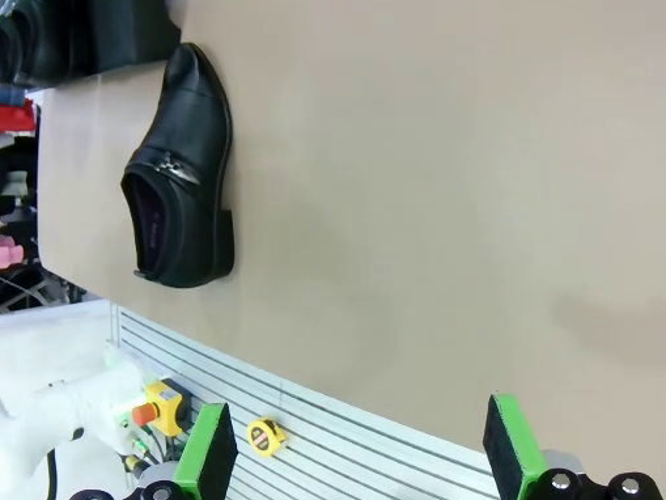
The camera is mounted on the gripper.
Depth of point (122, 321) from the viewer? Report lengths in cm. 94.3 centimetres
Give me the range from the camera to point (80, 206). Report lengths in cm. 73.0 centimetres
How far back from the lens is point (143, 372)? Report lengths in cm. 89.6 centimetres
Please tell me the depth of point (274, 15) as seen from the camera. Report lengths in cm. 44.4 centimetres
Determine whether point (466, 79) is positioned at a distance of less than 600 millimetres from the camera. yes
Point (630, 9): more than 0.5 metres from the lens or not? no
